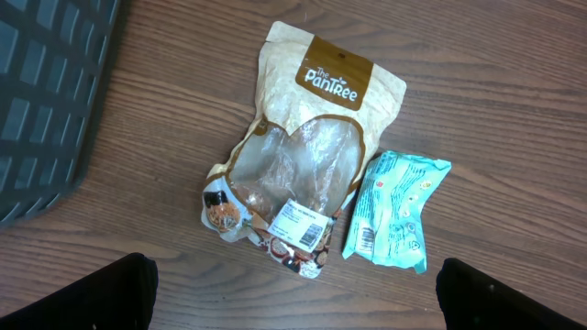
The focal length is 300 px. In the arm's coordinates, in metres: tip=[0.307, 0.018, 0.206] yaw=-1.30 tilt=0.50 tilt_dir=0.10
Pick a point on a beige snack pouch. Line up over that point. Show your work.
Beige snack pouch: at (278, 192)
Where the gripper would land: (274, 209)
Error right in the picture ≈ 0.002 m
Error up in the picture ≈ 0.015 m
Picture right, in the arm's axes = (cos(yaw), sin(yaw)) = (cos(-1.30), sin(-1.30)) = (0.267, -0.964)
Picture up, in the arm's axes = (-sin(yaw), cos(yaw)) = (0.964, 0.267)
Move = error right · picture right + error up · picture up = 0.002 · (0.267, -0.964) + 0.015 · (0.964, 0.267) = (0.015, 0.002) m
New position = tip + move = (0.307, 0.018) + (0.015, 0.002) = (0.322, 0.020) m
Distance to move = √(0.015² + 0.002²) = 0.015 m
Lined up already (within 0.02 m)? 0.015 < 0.02, so yes
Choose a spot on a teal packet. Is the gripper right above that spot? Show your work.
Teal packet: at (404, 177)
Where the gripper would land: (274, 209)
Error right in the picture ≈ 0.124 m
Error up in the picture ≈ 0.031 m
Picture right, in the arm's axes = (cos(yaw), sin(yaw)) = (cos(-1.30), sin(-1.30)) = (0.267, -0.964)
Picture up, in the arm's axes = (-sin(yaw), cos(yaw)) = (0.964, 0.267)
Move = error right · picture right + error up · picture up = 0.124 · (0.267, -0.964) + 0.031 · (0.964, 0.267) = (0.063, -0.111) m
New position = tip + move = (0.307, 0.018) + (0.063, -0.111) = (0.370, -0.093) m
Distance to move = √(0.063² + (-0.111)²) = 0.128 m
Lined up (within 0.02 m)? 0.128 ≥ 0.02, so no
